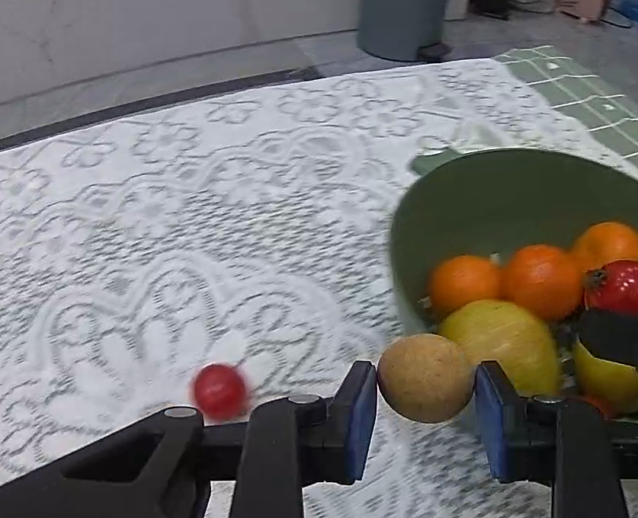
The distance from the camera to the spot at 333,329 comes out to 336 mm.
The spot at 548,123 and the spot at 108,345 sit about 437 mm from each other.
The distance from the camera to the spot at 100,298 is 351 mm.
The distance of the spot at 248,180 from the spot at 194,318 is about 137 mm.
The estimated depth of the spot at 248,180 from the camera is 439 mm.
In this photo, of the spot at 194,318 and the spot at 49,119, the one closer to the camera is the spot at 194,318.
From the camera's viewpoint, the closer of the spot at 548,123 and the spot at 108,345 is the spot at 108,345.
